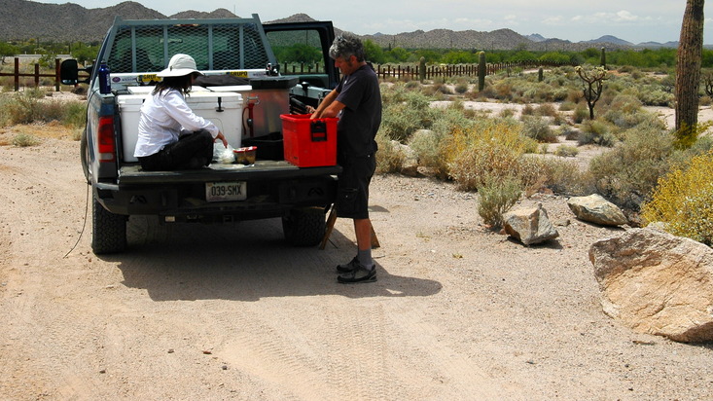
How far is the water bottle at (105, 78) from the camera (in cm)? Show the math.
Edge pixels: (103, 63), (105, 94)
Physical span ≈ 31.5 cm
Span in pixels = √((105 - 103)² + (94 - 63)²) = 31 px
Focal length ≈ 820 px
Distance = focal length · physical span / span in pixels = 820 · 31.5 / 31 = 833.2 cm
